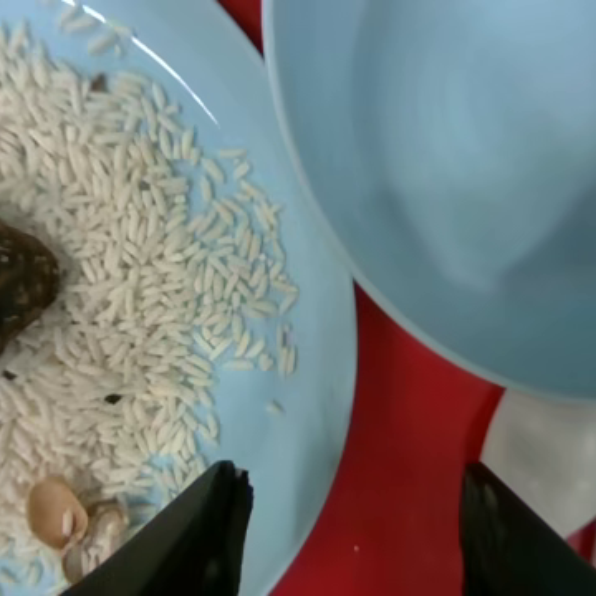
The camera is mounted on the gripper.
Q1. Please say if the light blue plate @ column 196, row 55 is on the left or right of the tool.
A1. Left

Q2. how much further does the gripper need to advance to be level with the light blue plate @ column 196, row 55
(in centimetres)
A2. 5.5 centimetres

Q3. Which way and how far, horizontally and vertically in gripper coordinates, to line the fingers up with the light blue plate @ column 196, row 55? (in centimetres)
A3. Left 3.3 centimetres / up 6.9 centimetres

